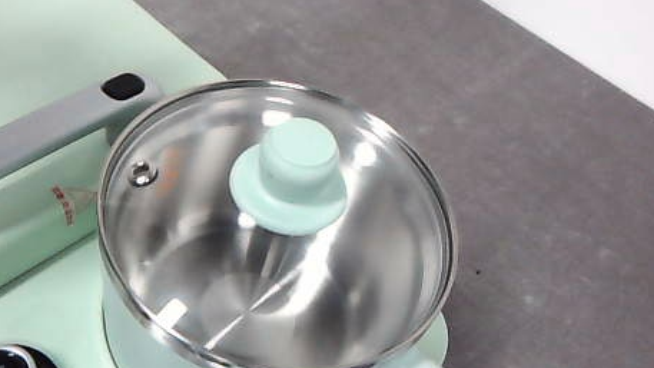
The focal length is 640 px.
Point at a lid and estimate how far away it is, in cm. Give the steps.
Position in the image: (251, 178)
Endpoints: (100, 187), (452, 276)
Span in the image = sqrt((452 - 100)^2 + (276 - 187)^2) = 363 px
Real span ≈ 15.2 cm
Depth = focal length * real span / span in the image = 640 * 15.2 / 363 = 26.8 cm
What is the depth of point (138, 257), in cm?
28.2
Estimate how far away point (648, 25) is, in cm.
56.9
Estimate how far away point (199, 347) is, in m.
0.240
